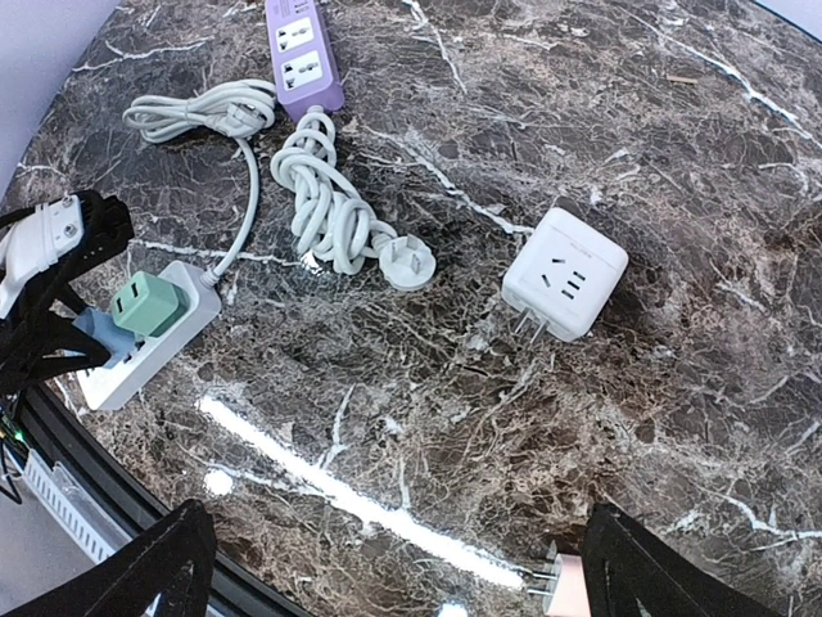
If you compare how far the plug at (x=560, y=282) and the purple power strip at (x=306, y=76) are from the gripper's fingertips, which one is farther?
Answer:
the purple power strip
Which way along the left-right axis of the frame is the hand from the white power strip at (x=107, y=388)?
Answer:
right
The white power strip at (x=107, y=388) is the goal: which vertical direction on screen gets the plug there?
Answer:
down
Would moving the gripper ahead by 83 millimeters carry its fingertips past the white power strip at (x=107, y=388)? Reply YES or NO.
Answer:
NO
